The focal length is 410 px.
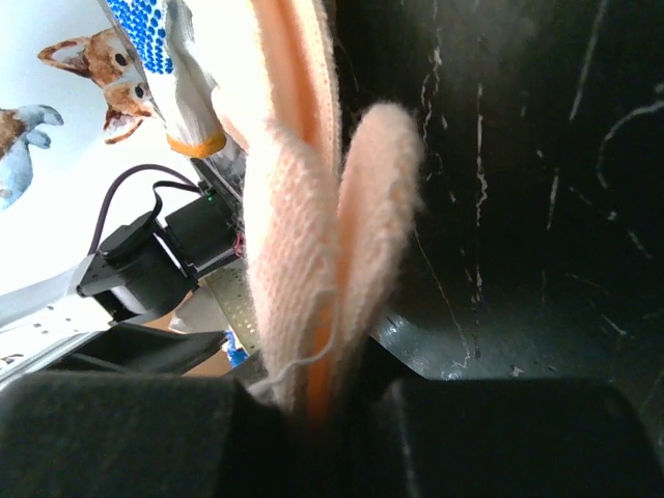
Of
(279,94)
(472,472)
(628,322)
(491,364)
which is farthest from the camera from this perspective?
(491,364)

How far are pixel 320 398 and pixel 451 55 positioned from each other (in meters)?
0.062

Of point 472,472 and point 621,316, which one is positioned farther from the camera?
point 621,316

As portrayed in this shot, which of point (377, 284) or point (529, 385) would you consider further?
point (377, 284)

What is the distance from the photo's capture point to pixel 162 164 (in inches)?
26.82

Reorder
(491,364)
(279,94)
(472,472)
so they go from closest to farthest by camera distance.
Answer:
(472,472), (279,94), (491,364)

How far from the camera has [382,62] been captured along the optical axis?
81 millimetres

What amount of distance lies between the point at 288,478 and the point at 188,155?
0.198 metres

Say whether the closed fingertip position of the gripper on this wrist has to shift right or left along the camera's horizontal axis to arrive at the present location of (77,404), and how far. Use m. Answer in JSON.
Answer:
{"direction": "left", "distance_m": 0.018}

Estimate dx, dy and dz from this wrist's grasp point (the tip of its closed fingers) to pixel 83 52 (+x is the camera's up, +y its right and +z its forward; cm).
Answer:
(29.5, -33.9, 40.1)

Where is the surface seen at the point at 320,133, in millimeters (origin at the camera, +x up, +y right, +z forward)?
(26, -3, 87)

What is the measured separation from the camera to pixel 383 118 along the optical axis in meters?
0.084

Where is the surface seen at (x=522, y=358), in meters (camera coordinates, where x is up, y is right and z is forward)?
(-0.026, 0.046, 0.098)

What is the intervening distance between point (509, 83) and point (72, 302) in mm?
421

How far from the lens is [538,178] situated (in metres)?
0.063

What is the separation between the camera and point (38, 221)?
62.2 cm

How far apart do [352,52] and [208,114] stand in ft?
0.434

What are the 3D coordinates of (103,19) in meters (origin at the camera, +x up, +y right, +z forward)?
(0.318, -0.311, 0.545)

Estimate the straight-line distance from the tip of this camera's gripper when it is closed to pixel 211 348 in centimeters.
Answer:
4.5

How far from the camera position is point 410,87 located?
0.256 feet

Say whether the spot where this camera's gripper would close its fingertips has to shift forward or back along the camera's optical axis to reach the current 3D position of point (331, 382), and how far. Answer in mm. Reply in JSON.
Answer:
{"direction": "back", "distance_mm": 76}

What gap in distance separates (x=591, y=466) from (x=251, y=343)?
2.425 feet

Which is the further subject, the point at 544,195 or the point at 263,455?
the point at 544,195

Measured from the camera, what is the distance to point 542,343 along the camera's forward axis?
8.8 centimetres

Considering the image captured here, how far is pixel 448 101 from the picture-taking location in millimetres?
71

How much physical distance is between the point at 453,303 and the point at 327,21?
3.06 inches

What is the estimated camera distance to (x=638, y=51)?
4.2cm
